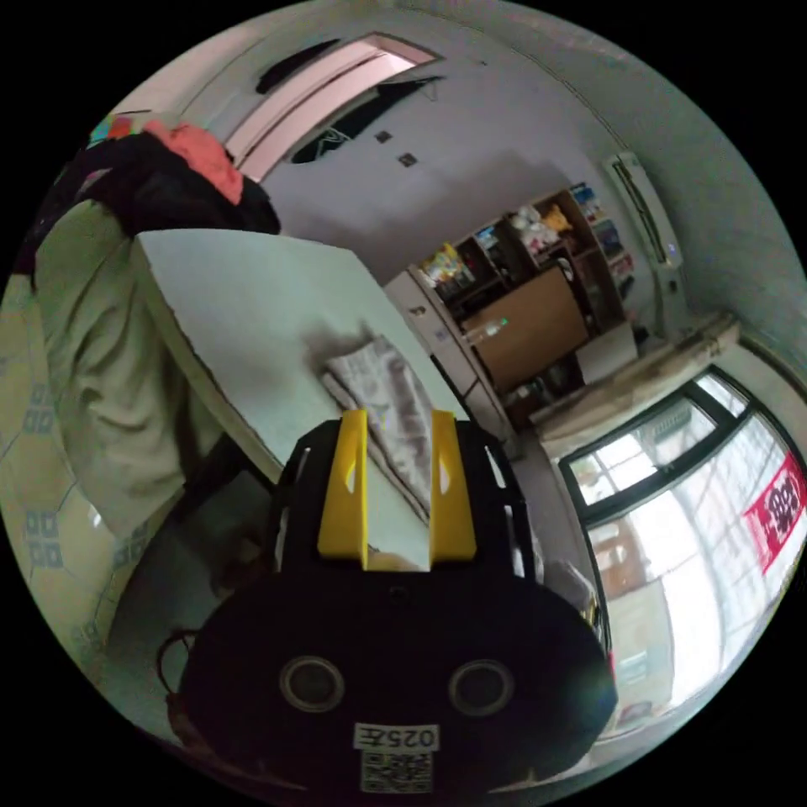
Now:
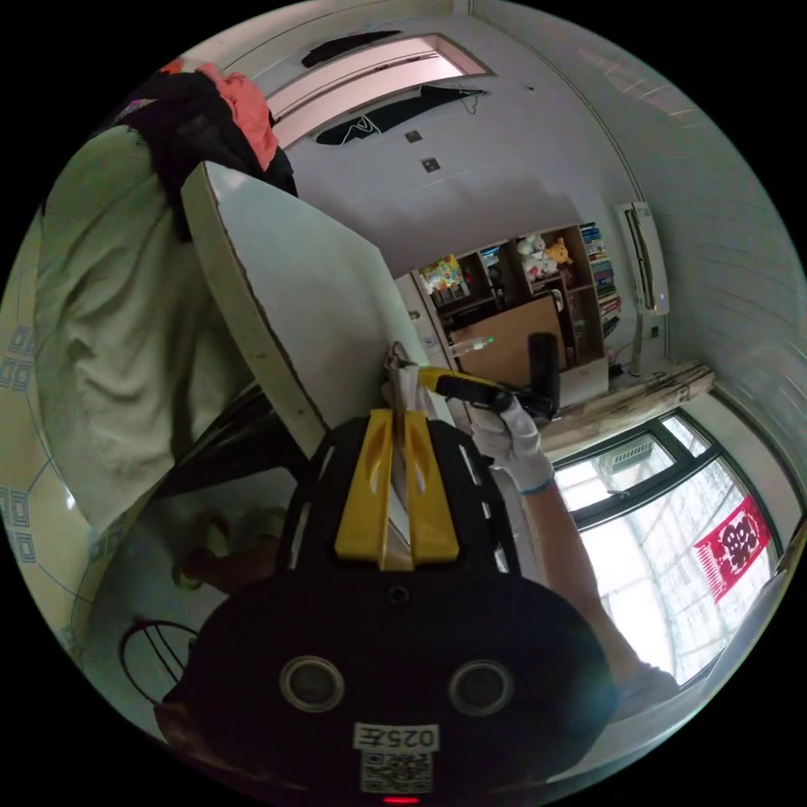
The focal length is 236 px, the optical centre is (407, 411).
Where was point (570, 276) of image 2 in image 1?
[573, 243]
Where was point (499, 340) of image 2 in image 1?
[513, 321]
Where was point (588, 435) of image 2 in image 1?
[623, 408]
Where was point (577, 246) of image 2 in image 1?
[573, 210]
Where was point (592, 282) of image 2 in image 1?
[597, 244]
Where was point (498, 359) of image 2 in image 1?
[515, 341]
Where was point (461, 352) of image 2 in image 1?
[475, 340]
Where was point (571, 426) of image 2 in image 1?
[603, 400]
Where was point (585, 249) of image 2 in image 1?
[581, 211]
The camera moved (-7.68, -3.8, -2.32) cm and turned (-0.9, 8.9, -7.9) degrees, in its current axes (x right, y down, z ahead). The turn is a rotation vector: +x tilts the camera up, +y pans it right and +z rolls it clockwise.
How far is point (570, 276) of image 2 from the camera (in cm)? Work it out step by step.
In image 1: (573, 243)
Lens distortion: too large to triangulate
Depth ≈ 123.6 cm
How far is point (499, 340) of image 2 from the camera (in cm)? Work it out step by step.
In image 1: (513, 321)
Lens distortion: too large to triangulate
Depth ≈ 138.0 cm
